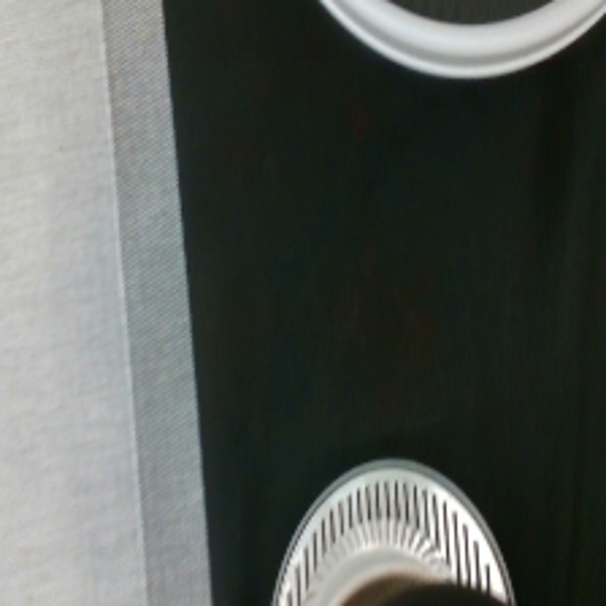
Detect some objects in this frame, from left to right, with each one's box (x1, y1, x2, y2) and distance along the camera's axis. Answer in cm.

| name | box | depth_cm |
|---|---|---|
| white cloth | [0, 0, 208, 606] | 43.6 |
| white slotted round object | [273, 460, 514, 606] | 40.2 |
| white slotted round object | [319, 0, 606, 78] | 42.5 |

